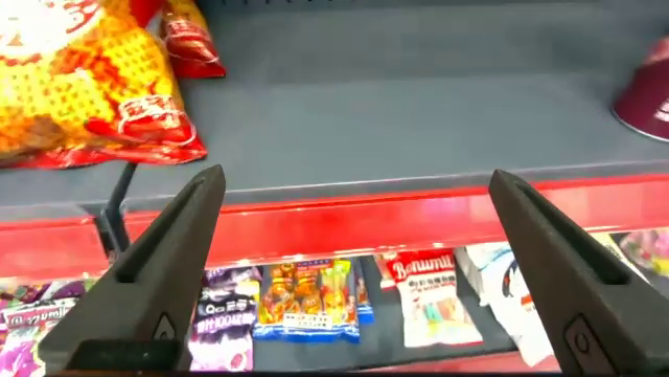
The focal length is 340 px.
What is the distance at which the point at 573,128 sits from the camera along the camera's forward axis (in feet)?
0.840

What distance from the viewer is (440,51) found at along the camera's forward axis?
34.1 cm

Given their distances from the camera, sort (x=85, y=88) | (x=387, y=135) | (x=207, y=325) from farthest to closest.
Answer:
(x=207, y=325)
(x=387, y=135)
(x=85, y=88)

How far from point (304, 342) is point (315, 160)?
1.396 ft

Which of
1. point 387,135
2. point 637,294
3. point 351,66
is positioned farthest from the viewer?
point 351,66

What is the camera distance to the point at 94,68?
0.193 meters

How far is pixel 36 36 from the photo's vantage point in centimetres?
18.3

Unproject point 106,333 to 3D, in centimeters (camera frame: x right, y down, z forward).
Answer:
(-4.3, 2.6, 6.4)

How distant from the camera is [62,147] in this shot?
0.215 metres

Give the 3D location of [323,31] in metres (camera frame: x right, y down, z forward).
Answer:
(-0.011, -0.178, 0.370)

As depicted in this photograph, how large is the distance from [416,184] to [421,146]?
0.040 meters

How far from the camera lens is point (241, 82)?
29.8cm

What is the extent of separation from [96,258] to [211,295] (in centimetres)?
41.5

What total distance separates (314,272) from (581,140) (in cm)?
45.3

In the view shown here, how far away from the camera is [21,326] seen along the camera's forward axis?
0.546m

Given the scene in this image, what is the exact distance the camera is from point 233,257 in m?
0.217

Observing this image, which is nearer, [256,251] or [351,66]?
[256,251]

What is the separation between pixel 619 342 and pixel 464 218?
15.3 centimetres

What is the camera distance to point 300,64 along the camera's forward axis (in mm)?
321

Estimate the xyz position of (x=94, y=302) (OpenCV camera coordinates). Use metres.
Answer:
(-0.050, 0.022, 0.070)

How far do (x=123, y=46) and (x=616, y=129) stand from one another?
1.148 feet

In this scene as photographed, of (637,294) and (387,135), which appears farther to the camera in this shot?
(387,135)
